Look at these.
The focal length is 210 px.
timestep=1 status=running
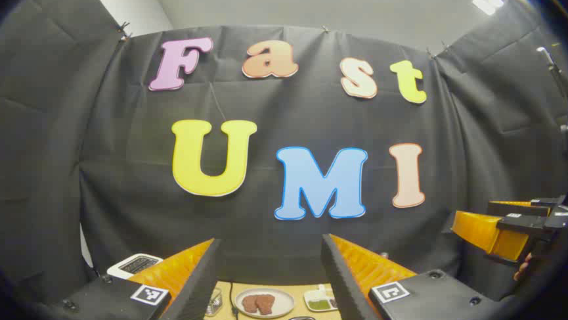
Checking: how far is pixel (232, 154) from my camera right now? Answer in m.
The camera is 0.816 meters from pixel (232, 154).
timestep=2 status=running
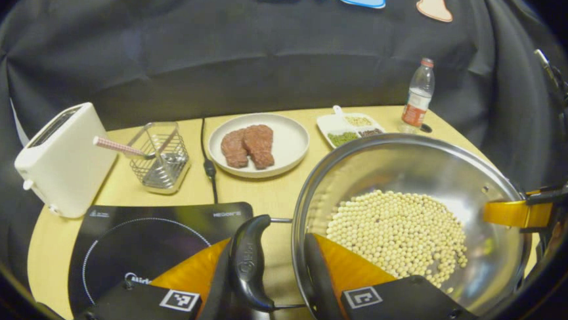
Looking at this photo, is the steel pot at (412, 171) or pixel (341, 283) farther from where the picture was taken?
The steel pot at (412, 171).
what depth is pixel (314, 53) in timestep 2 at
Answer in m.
0.468 meters from the camera.
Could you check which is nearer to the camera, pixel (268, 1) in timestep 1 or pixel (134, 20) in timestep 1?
Pixel (134, 20) in timestep 1 is nearer the lens.
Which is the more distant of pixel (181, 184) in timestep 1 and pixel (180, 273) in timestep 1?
My answer is pixel (181, 184) in timestep 1.
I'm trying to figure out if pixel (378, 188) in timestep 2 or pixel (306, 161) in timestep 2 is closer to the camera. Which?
Should be pixel (378, 188) in timestep 2.
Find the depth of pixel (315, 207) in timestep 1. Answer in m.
Approximately 0.822 meters.
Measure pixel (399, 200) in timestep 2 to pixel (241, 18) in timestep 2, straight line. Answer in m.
Around 0.518 meters, point to point.
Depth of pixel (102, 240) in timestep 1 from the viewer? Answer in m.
Estimated at 0.672 meters.
